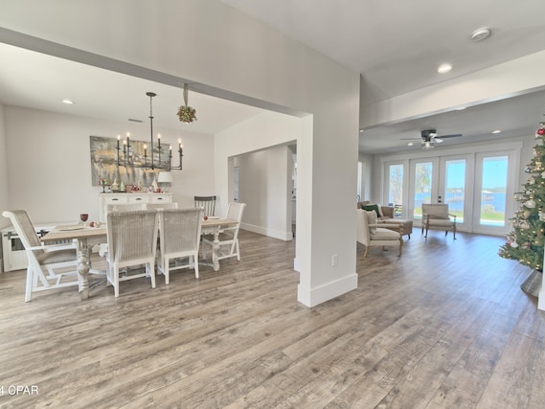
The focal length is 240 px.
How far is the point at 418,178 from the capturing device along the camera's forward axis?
8067 mm

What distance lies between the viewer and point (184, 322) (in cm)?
222

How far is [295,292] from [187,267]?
1.69 m

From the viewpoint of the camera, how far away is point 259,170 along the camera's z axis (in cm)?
667

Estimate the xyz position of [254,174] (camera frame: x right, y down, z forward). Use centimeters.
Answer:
(-52, -86, 687)

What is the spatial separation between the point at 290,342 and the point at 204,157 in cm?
516

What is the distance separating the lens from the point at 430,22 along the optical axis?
1934 millimetres

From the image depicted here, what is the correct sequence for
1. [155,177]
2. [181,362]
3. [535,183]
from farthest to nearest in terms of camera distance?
[155,177]
[535,183]
[181,362]

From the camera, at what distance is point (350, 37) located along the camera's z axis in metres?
2.17

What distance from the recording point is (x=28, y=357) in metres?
1.76

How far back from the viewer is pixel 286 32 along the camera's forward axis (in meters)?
2.14

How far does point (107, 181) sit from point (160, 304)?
357cm

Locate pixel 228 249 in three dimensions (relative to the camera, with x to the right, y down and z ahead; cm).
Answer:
(-81, 83, 441)

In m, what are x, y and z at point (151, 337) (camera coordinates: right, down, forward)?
(-1.00, 1.10, 1.99)

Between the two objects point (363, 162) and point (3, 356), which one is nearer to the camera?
point (3, 356)

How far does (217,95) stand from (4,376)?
95.9 inches

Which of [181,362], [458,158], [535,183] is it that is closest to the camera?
[181,362]

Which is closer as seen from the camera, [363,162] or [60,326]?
[60,326]

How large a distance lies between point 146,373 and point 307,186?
2.00 metres

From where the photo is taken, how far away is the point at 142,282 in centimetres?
318

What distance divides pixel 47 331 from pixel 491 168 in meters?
9.43

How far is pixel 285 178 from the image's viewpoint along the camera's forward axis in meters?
5.72

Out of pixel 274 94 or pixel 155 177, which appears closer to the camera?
pixel 274 94
